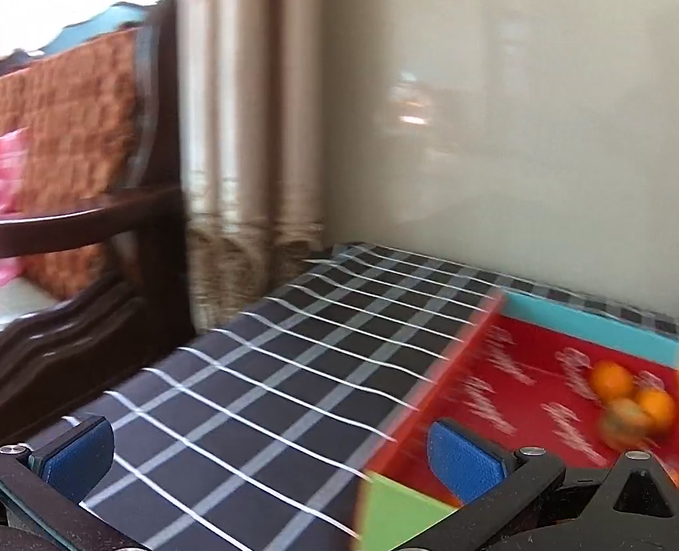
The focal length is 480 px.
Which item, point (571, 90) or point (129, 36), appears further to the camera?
point (129, 36)

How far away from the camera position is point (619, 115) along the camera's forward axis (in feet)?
1.564

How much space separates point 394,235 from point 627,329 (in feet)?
1.293

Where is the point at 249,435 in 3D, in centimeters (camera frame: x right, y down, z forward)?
(-5.3, 9.6, 27.5)

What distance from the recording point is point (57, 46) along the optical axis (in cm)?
83.5

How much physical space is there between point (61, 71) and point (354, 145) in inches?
23.26

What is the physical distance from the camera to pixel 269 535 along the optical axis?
0.671 ft

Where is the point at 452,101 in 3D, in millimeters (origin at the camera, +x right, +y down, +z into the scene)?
(149, -222, 580)

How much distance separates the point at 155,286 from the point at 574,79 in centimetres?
64.5

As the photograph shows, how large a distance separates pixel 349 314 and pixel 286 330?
0.068m

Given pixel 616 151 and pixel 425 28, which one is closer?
pixel 616 151

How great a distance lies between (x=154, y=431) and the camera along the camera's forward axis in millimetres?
269

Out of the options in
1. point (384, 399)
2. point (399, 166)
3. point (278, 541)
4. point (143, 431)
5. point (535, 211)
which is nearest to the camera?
point (278, 541)

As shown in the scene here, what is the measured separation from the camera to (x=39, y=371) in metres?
0.536

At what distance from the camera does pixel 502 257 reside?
0.601 meters

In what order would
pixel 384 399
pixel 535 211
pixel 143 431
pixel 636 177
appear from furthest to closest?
pixel 535 211
pixel 636 177
pixel 384 399
pixel 143 431

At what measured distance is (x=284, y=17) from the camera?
54.7cm

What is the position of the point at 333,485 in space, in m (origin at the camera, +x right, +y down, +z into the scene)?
(-0.001, 0.112, 0.242)

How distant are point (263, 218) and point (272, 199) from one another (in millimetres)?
29

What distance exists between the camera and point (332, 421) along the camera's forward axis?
0.294m

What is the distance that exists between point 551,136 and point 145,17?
1.974ft

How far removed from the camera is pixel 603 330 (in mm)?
327

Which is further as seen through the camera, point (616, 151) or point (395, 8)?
point (395, 8)
